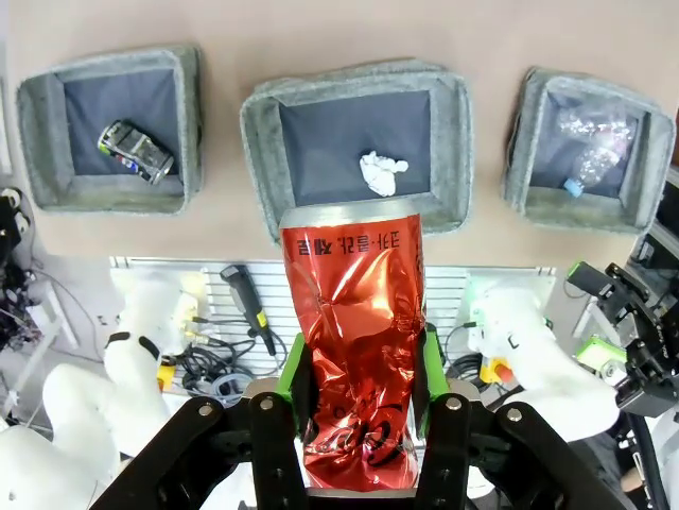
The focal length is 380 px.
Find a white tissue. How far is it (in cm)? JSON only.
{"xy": [378, 169], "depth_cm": 53.2}
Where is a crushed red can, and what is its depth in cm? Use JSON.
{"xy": [354, 273], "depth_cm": 13.1}
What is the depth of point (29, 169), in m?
0.44
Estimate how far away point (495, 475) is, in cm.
9.9
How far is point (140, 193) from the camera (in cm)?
50.8
